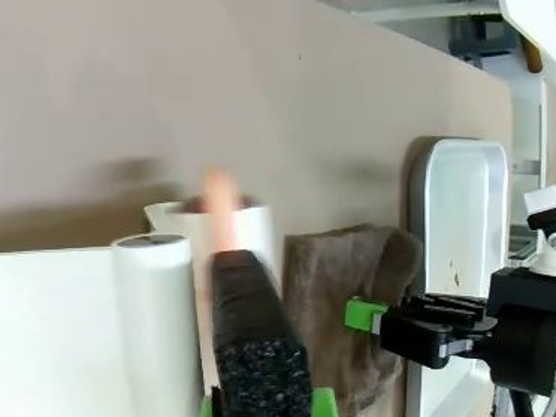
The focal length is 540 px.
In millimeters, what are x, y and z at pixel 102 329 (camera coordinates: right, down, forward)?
(-62, 42, 180)

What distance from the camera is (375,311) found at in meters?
0.384

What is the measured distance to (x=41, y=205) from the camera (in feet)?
0.737

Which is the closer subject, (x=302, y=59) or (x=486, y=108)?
(x=302, y=59)

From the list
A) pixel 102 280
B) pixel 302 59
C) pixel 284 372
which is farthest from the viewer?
pixel 302 59

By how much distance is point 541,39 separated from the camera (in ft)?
3.647

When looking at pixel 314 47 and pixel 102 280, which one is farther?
pixel 314 47

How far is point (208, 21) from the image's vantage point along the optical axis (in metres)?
0.302

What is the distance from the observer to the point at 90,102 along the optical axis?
243 mm

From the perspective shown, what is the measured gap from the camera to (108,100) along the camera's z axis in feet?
0.824

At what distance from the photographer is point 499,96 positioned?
79.3 centimetres

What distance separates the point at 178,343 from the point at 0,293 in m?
0.073

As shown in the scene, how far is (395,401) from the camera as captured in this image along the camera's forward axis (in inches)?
20.87

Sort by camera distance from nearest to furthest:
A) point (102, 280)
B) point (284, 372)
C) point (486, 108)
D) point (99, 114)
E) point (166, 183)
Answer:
point (284, 372) < point (102, 280) < point (99, 114) < point (166, 183) < point (486, 108)

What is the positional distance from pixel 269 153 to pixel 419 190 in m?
0.220

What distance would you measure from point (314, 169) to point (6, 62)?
9.28 inches

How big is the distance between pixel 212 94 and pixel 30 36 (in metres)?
0.117

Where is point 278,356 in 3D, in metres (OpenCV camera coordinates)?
(0.000, 0.031, 0.109)

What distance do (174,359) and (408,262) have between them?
1.042 ft

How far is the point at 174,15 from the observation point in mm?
281

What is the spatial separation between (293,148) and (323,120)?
43 millimetres

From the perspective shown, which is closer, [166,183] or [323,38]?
[166,183]

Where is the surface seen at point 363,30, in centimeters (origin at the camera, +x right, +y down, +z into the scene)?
(7.3, -15.4, 44.4)
